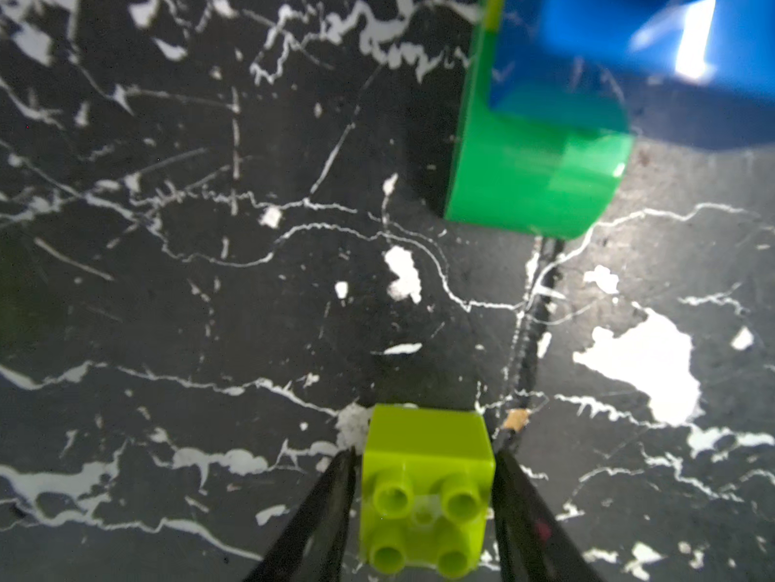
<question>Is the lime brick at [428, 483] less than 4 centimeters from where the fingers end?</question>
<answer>yes</answer>
